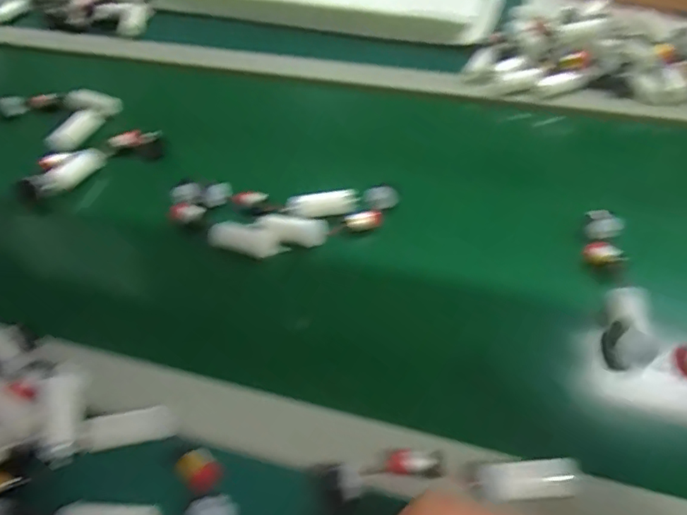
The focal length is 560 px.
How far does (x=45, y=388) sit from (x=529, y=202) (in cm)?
47.8

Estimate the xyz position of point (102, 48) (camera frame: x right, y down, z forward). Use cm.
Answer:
(-32.4, -28.2, 75.2)

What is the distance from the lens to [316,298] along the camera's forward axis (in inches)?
19.88

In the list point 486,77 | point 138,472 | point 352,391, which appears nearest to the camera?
point 138,472

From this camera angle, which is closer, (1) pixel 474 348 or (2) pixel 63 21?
(1) pixel 474 348

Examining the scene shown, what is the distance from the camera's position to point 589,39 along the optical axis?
612 millimetres

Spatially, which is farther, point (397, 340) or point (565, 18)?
point (565, 18)

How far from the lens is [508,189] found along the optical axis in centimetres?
60.1

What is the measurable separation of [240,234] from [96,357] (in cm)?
14.5

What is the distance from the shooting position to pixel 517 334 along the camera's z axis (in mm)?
572

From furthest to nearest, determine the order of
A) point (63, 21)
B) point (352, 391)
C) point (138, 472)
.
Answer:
point (63, 21) → point (352, 391) → point (138, 472)

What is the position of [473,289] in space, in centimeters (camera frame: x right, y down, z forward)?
(13.1, 3.2, 56.3)

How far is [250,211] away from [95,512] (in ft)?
0.884

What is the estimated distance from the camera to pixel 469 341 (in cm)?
57.1

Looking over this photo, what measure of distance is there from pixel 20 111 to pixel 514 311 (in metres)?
0.597

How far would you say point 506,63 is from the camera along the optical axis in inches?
24.64

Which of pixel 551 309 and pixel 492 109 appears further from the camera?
pixel 492 109

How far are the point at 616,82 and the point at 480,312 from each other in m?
0.295

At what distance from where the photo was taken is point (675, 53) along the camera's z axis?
2.026 feet

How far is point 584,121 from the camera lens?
0.614m

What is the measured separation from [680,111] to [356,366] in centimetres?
43.5

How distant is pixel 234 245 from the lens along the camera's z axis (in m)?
0.467

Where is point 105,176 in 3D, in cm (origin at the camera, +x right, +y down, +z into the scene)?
(-24.5, -8.3, 57.5)
